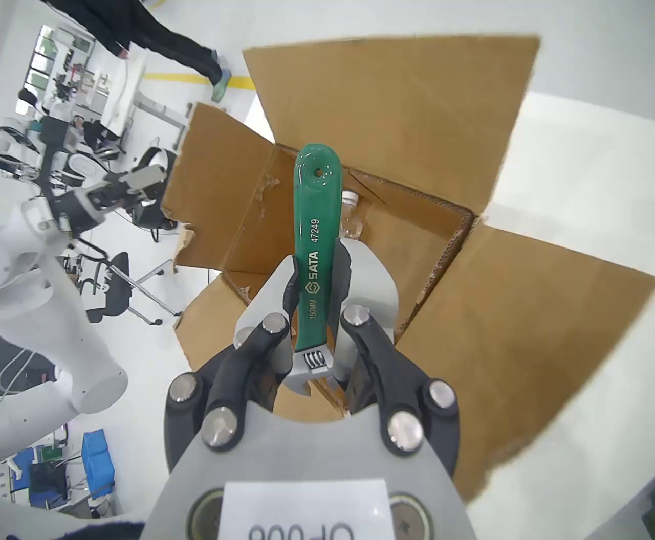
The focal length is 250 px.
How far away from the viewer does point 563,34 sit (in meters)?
0.73

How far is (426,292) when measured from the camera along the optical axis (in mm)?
225

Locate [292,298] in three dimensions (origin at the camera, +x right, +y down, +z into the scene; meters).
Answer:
(-0.012, 0.017, 0.105)

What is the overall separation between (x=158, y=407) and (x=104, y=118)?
93.13 inches

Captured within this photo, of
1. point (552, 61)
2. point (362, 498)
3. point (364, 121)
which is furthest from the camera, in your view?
point (552, 61)

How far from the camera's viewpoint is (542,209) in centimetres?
28.9

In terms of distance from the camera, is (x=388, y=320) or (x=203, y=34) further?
(x=203, y=34)

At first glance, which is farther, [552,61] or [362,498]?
[552,61]

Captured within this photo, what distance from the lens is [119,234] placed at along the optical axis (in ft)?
9.90

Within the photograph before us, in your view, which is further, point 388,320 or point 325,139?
point 325,139

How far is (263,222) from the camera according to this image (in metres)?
0.43

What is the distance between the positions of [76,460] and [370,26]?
536.5cm

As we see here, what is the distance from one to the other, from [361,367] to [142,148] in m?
3.74

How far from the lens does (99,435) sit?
2638mm

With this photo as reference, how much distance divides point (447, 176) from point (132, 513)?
3684mm

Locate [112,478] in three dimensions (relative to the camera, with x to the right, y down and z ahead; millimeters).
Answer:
(-2221, 2356, 2360)

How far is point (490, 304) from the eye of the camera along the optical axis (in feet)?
0.57

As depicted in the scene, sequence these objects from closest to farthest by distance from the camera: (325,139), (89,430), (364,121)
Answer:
(364,121), (325,139), (89,430)

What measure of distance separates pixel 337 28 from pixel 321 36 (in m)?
0.12

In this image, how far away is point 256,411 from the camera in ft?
0.20

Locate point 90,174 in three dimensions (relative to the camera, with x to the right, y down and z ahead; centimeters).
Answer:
(-162.3, -60.1, 165.1)

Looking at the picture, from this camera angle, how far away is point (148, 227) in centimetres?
195.0

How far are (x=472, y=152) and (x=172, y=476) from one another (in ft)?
0.74
